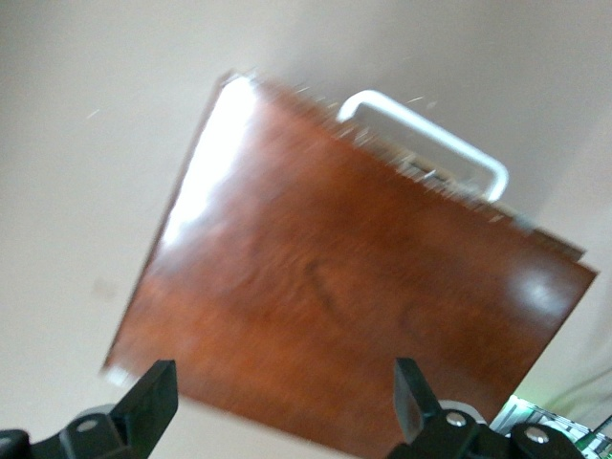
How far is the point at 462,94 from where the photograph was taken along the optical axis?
0.468 m

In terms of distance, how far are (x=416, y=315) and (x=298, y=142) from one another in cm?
17.1

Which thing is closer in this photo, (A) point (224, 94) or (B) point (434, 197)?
(A) point (224, 94)

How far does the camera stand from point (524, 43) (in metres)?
0.456

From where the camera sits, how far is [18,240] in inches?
18.73

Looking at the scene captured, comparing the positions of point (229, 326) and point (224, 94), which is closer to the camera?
point (224, 94)

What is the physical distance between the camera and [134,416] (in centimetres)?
11.7

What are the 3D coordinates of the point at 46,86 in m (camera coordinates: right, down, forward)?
(-0.308, -0.173, 0.431)

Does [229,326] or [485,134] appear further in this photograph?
[485,134]

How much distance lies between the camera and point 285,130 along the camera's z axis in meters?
0.263

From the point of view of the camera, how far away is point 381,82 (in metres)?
0.458

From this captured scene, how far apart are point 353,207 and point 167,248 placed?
0.144m

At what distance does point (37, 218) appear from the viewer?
47.0 cm

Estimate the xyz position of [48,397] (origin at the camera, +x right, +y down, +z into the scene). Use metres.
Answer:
(-0.382, 0.240, 0.538)

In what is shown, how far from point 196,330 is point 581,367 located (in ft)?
2.057

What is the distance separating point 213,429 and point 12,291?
0.348m

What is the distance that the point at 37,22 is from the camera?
413mm

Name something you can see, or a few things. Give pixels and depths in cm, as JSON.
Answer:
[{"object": "handle", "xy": [438, 133], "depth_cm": 47.9}]
